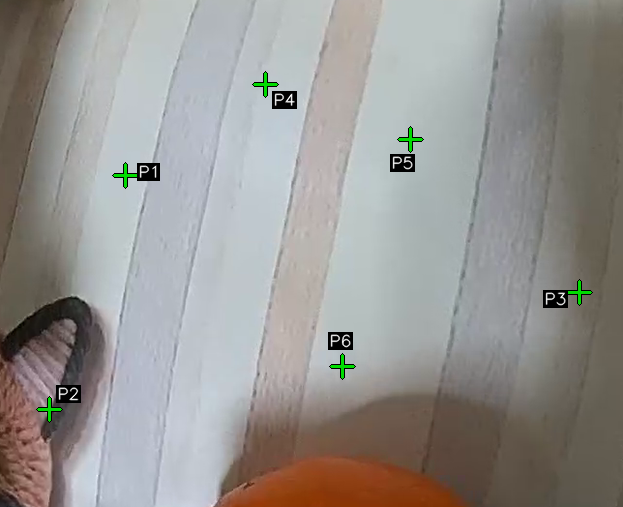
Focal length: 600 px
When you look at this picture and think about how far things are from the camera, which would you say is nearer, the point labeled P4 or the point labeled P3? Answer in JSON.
{"result": "point labeled P3"}
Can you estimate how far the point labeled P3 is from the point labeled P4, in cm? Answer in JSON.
{"result_cm": 8.9}
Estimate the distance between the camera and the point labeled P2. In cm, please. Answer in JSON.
{"result_cm": 15.0}
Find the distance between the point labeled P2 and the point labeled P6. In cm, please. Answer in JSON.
{"result_cm": 8.3}
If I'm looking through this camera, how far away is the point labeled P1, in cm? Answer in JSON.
{"result_cm": 15.4}
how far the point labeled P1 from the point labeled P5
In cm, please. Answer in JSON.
{"result_cm": 7.4}
